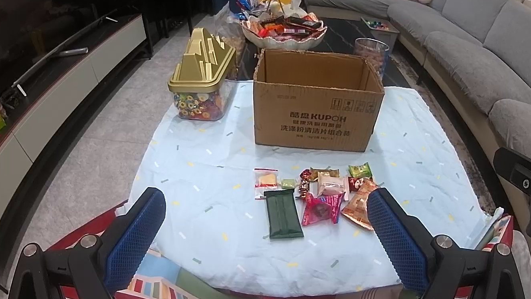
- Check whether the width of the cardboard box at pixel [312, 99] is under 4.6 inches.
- No.
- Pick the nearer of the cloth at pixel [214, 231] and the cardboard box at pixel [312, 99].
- The cloth sits closer.
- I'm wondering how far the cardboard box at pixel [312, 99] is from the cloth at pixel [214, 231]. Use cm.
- Roughly 27.6 centimetres.
